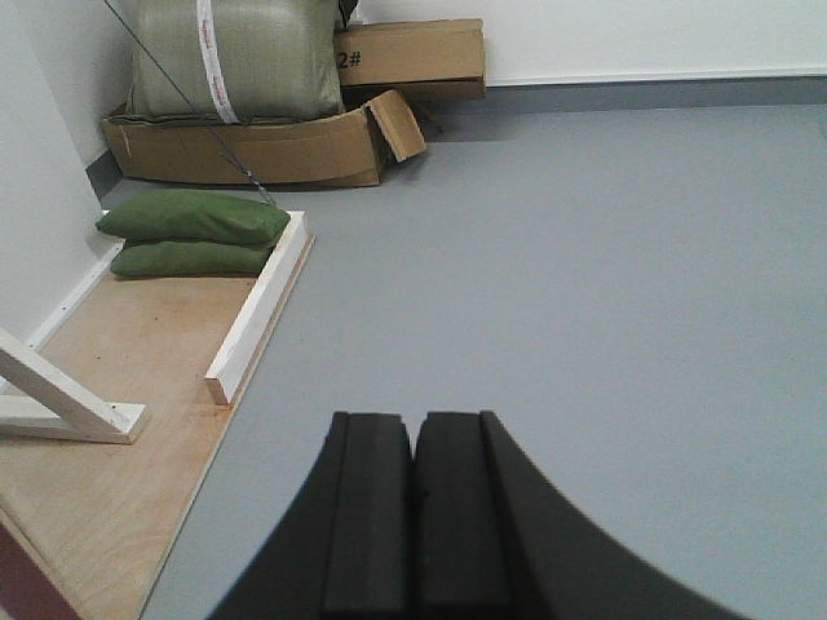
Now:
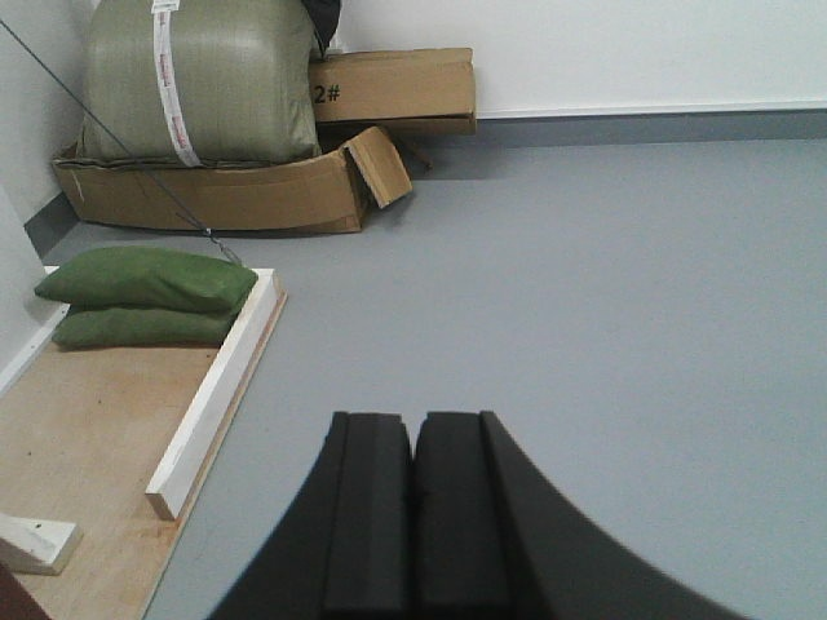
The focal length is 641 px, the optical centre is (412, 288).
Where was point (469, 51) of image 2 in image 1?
[479, 21]
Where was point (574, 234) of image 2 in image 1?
[573, 185]
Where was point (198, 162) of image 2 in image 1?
[235, 118]
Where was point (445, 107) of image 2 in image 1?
[456, 72]
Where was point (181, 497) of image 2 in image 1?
[233, 386]
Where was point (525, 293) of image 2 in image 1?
[527, 234]
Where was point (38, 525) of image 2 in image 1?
[113, 406]
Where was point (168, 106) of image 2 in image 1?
[210, 67]
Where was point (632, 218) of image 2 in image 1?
[626, 172]
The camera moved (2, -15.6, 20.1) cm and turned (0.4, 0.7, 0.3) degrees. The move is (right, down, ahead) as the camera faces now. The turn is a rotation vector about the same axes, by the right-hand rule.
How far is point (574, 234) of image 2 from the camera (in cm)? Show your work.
Match in image 1: (573, 185)
Lens distortion: small
With the camera's turn undone = (573, 185) rotated by (-0.4, -0.7, -0.3) degrees = (564, 189)
Shift in y = 189 - 234 = -45 px
Pixels from centre = 189 - 288 = -99 px
Depth = (focal length * move down - pixels from centre * move ahead) / shift = (641 * (-15.6) - (-99) * 20.1) / (-45) = (-9999.6 - (-1989.9)) / (-45) = -8009.7 / (-45) = 178.0 cm
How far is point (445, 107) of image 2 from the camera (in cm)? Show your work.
Match in image 1: (456, 72)
Lens distortion: small
With the camera's turn undone = (456, 72) rotated by (-0.4, -0.7, -0.3) degrees = (447, 77)
Shift in y = 77 - 107 = -30 px
Pixels from centre = 77 - 288 = -211 px
Depth = (focal length * move down - pixels from centre * move ahead) / shift = (641 * (-15.6) - (-211) * 20.1) / (-30) = (-9999.6 - (-4241.1)) / (-30) = -5758.5 / (-30) = 191.9 cm
